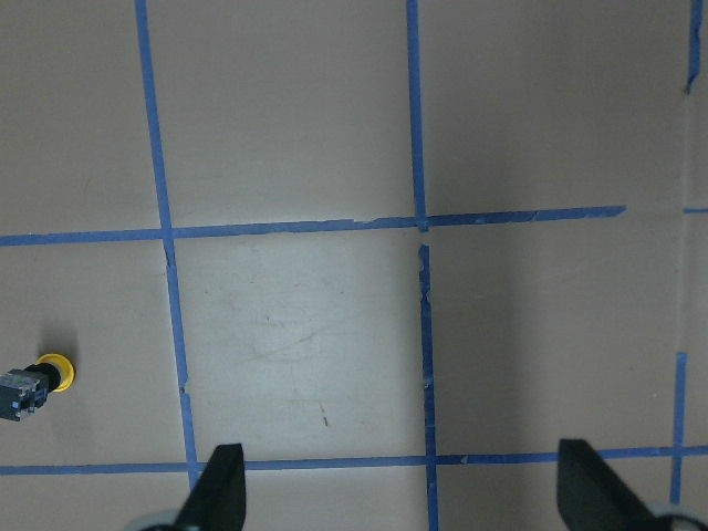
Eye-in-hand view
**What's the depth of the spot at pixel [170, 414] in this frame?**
0.515 metres

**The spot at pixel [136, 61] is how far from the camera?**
0.463 metres

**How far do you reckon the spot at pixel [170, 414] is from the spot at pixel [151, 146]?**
0.263 metres

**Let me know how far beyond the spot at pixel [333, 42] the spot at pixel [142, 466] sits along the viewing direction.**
0.071 metres

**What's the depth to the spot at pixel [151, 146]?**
0.475 metres

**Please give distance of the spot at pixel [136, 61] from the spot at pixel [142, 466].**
0.396 metres

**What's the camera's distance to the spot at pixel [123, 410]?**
0.517 metres

